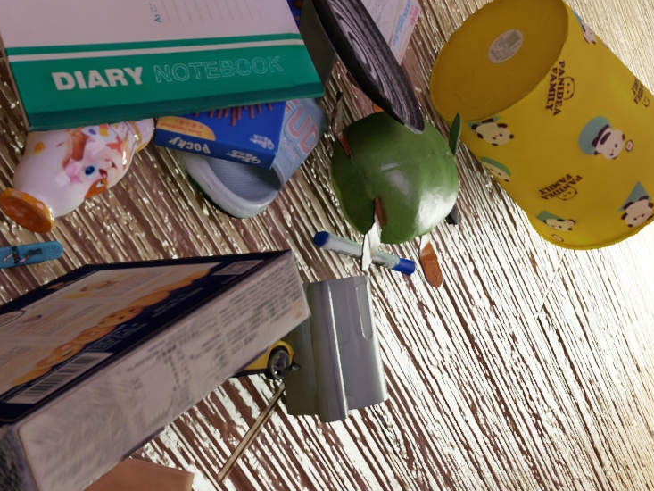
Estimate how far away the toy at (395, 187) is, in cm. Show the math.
Opposite edges: (429, 123), (429, 284)
Real span ≈ 15.2 cm
Span in pixels = 284 − 123 = 161 px
Focal length ≈ 820 px
Distance = focal length × real span ÷ span in pixels = 820 × 15.2 ÷ 161 = 77.4 cm
